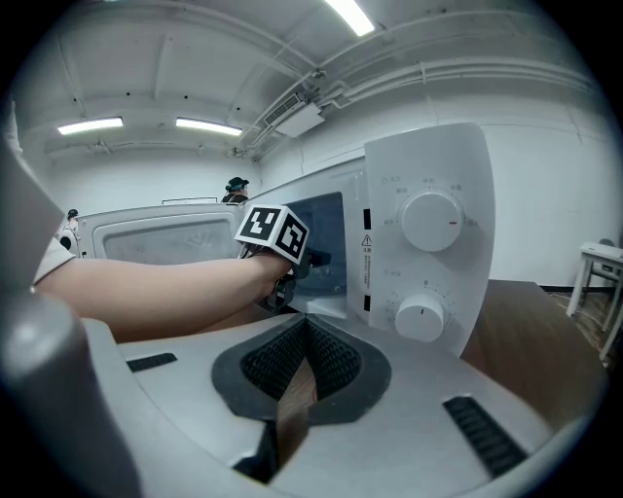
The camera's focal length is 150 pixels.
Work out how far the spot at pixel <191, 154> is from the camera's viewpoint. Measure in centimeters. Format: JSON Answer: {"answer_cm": 265}
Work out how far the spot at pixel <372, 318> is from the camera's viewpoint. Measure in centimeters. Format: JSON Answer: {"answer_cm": 14}
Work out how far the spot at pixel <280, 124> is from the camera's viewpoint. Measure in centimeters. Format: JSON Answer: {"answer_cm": 226}
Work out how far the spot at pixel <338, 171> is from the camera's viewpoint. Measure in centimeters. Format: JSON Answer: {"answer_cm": 16}
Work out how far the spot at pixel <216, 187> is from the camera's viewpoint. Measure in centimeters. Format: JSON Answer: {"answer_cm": 325}
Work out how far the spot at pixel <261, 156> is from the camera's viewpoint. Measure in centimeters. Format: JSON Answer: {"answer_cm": 386}
